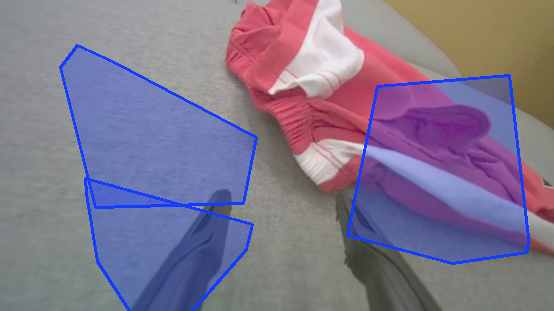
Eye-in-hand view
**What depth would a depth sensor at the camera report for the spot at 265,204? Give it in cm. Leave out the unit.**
12.8

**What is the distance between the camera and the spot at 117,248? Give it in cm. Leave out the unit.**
9.7

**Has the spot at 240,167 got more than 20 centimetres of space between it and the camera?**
No.

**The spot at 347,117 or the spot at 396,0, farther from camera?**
spot at 396,0

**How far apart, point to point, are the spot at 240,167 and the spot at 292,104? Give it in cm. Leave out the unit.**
4.2

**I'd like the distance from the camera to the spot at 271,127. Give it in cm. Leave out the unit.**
16.5

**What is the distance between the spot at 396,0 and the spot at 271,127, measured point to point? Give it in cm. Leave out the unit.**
125.7

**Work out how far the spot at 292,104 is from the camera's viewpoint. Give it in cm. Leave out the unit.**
14.1

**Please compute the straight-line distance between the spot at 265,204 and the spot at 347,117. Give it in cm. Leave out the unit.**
6.2

